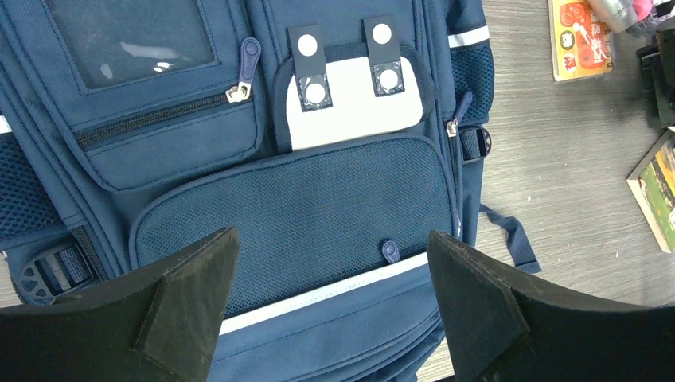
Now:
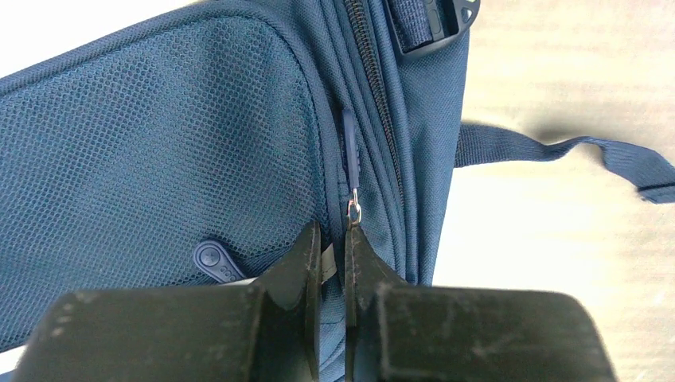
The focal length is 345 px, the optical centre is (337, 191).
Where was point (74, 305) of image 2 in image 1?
on the gripper
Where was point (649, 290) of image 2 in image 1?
[521, 193]
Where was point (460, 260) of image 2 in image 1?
hidden
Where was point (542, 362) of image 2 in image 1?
on the gripper
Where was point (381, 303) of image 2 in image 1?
on the gripper
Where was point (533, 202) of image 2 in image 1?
hidden
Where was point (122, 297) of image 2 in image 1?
on the gripper
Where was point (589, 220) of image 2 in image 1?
hidden
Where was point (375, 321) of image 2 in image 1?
on the gripper
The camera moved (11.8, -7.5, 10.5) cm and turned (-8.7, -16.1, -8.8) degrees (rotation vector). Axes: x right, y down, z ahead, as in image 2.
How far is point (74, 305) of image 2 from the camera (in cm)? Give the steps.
Same point in image 1: it moves with the camera, so can't triangulate
Depth ≈ 3.3 cm
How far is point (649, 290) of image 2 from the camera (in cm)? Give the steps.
Same point in image 1: (521, 193)
Lens distortion: small
Without the rotation = (521, 193) rotated by (8.7, 16.1, 8.8) degrees = (674, 178)
Disparity in y = 178 - 290 = -112 px
Pixels from centre = 178 - 191 = -13 px
Depth = (focal length × move down - pixels from centre × move ahead) / disparity = (345 × (-7.5) - (-13) × 10.5) / (-112) = (-2587.5 - (-136.5)) / (-112) = -2451 / (-112) = 21.9 cm
